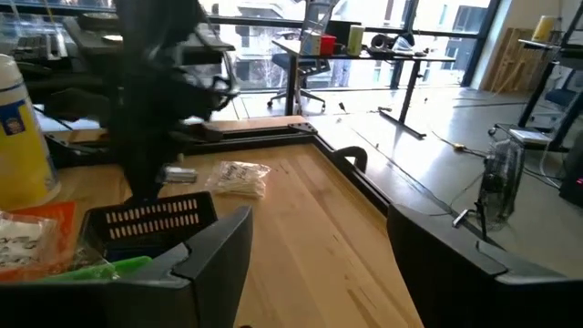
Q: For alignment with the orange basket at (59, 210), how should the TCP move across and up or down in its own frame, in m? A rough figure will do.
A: left by 0.31; down by 0.13
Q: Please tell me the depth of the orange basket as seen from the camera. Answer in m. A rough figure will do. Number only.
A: 0.37
